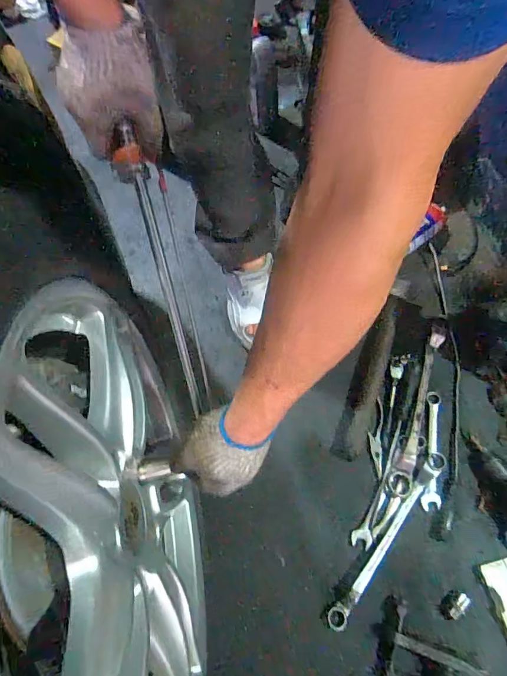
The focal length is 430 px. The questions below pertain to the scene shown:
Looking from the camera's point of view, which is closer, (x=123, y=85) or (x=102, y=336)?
(x=123, y=85)

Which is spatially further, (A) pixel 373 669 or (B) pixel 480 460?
(B) pixel 480 460

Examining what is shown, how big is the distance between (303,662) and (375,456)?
35.1cm

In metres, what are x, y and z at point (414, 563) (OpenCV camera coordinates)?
(0.275, 0.386, 0.729)

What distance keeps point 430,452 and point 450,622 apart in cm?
26.7

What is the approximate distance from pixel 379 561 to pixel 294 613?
168 millimetres

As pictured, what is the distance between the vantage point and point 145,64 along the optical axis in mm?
428

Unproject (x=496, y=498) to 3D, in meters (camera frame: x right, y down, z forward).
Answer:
(0.428, 0.283, 0.751)

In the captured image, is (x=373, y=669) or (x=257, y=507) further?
(x=257, y=507)

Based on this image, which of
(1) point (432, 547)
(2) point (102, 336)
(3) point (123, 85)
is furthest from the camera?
(1) point (432, 547)

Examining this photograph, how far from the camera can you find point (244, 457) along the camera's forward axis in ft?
1.401

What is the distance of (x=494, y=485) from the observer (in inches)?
29.89

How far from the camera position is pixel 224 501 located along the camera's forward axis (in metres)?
0.817

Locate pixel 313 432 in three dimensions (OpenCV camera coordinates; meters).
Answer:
(0.120, 0.189, 0.851)

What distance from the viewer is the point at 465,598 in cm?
69.4

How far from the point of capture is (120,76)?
0.427m

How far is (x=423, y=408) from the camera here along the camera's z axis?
80.9 cm

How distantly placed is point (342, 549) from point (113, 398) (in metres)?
0.515

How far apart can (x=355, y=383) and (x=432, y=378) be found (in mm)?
157

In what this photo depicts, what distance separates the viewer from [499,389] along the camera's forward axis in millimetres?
836

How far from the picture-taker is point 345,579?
724mm

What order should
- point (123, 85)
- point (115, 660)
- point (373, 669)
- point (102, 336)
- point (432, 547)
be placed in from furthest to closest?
1. point (432, 547)
2. point (373, 669)
3. point (102, 336)
4. point (123, 85)
5. point (115, 660)

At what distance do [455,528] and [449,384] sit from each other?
266 millimetres
